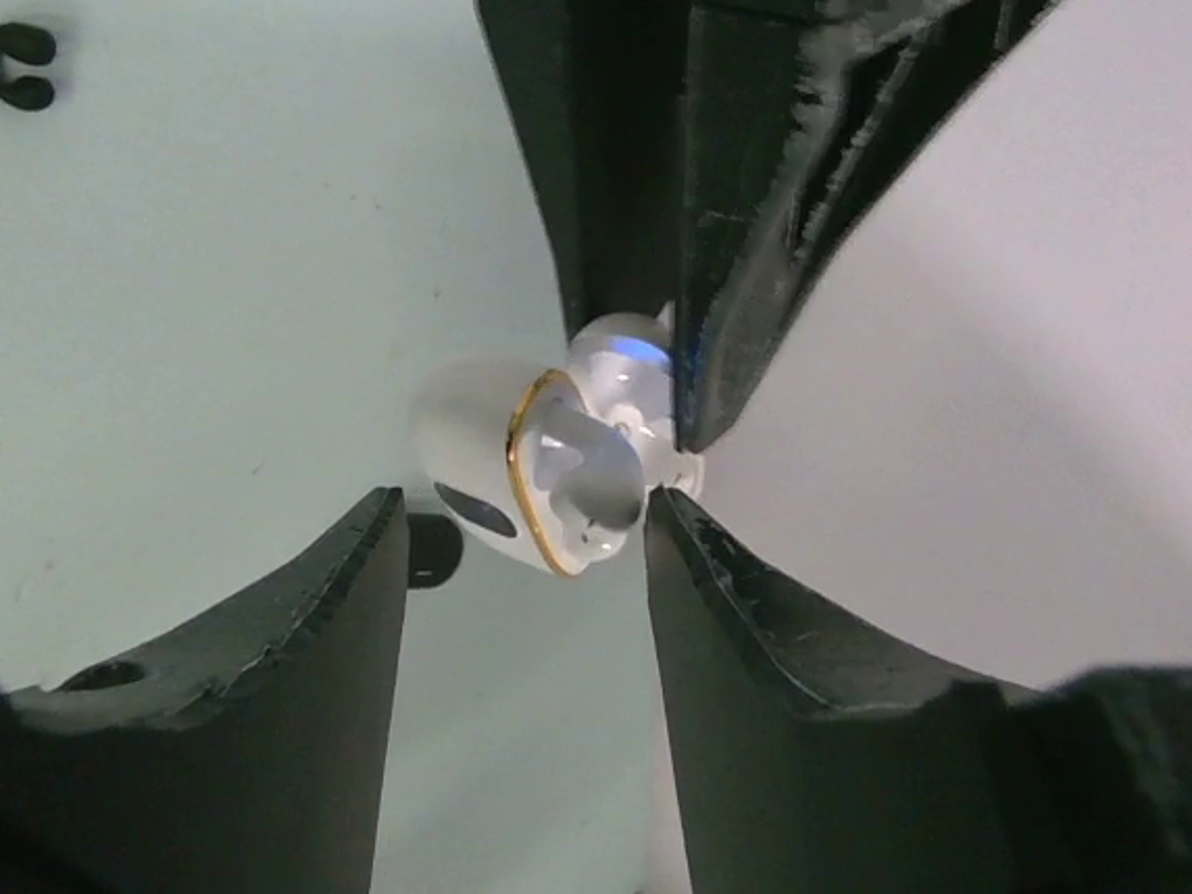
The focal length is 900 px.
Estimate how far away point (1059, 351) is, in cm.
50.7
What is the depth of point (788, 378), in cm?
62.0
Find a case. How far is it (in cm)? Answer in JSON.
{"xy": [559, 453], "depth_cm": 15.7}
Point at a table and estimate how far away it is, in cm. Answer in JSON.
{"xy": [19, 65], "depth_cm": 28.7}
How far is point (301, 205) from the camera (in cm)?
38.3
